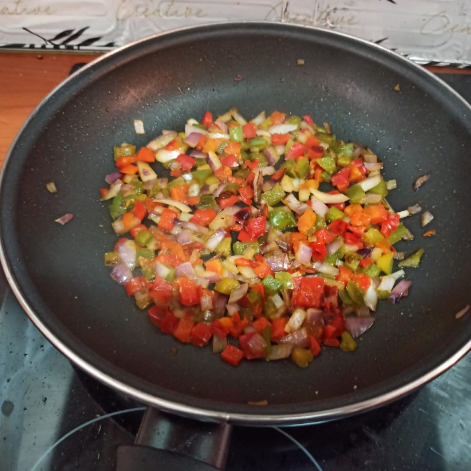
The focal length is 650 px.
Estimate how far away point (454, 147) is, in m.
0.341
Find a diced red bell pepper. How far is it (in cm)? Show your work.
Pixel: (307, 291)
Edges: (291, 302), (323, 281)
Apparent size = sqrt((323 - 291)**2 + (302 - 281)**2) = 38 px
Physical size ~ 1.9 cm
Depth = focal length * physical size / apparent size = 650 * 1.9 / 38 = 32.5 cm
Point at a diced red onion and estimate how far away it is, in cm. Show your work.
Pixel: (193, 227)
Edges: (175, 221), (208, 232)
Apparent size = sqrt((208 - 175)**2 + (232 - 221)**2) = 35 px
Physical size ~ 1.8 cm
Depth = focal length * physical size / apparent size = 650 * 1.8 / 35 = 33.4 cm
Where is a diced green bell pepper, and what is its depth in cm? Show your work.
Pixel: (282, 218)
Edges: (268, 213), (296, 223)
Apparent size = sqrt((296 - 268)**2 + (223 - 213)**2) = 30 px
Physical size ~ 1.6 cm
Depth = focal length * physical size / apparent size = 650 * 1.6 / 30 = 34.7 cm
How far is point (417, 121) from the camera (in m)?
0.356
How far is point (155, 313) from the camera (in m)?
0.312
